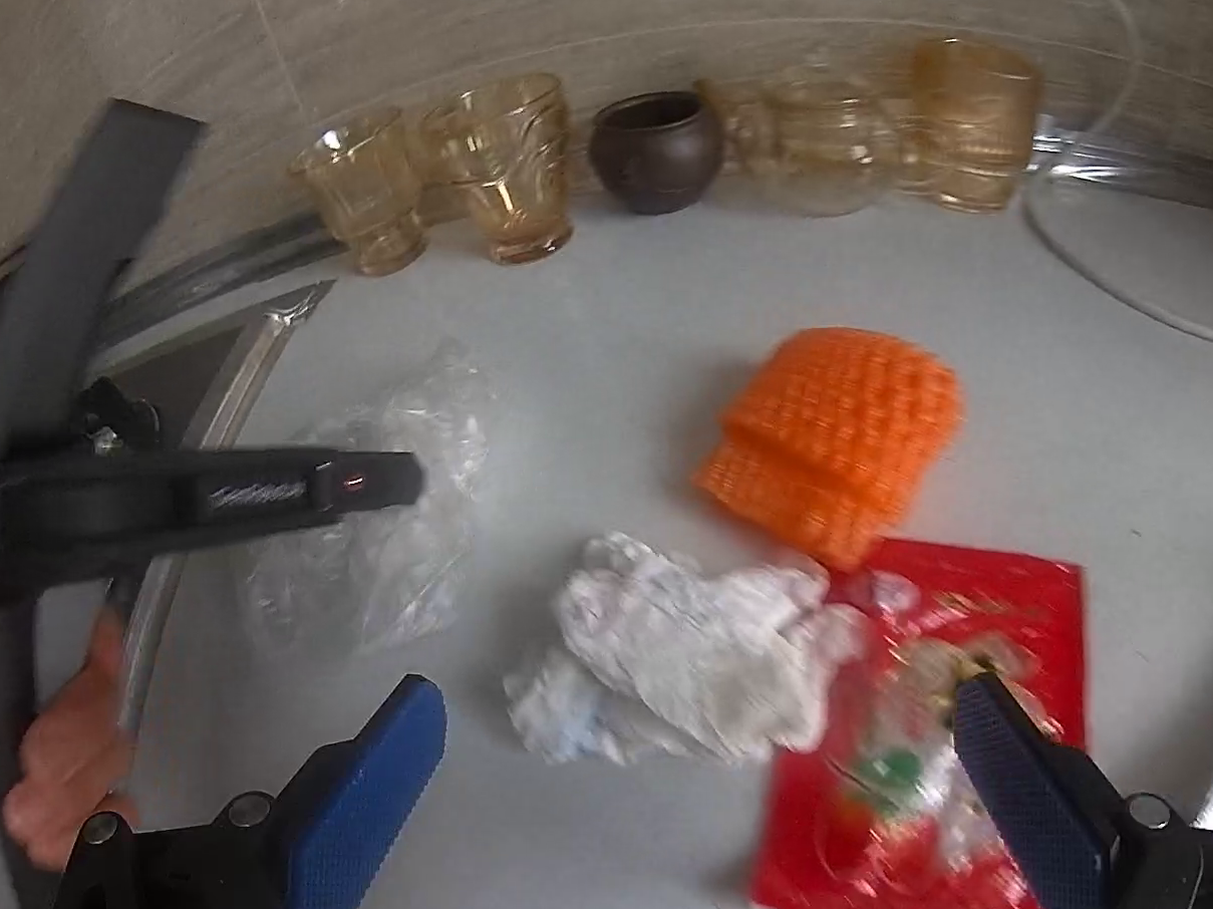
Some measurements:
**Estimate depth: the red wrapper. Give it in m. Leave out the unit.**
0.137

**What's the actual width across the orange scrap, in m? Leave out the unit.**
0.062

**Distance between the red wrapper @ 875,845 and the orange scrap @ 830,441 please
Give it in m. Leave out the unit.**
0.113

